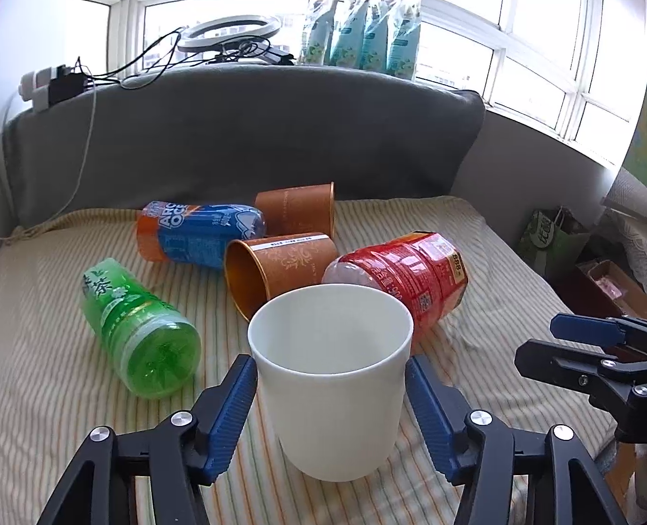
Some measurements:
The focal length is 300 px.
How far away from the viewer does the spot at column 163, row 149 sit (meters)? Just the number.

0.359

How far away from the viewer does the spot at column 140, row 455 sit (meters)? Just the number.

0.058

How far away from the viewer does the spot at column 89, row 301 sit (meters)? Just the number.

0.178

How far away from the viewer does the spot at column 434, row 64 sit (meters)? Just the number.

1.058

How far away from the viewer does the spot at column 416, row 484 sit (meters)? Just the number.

0.143

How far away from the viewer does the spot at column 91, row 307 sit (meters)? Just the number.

0.175

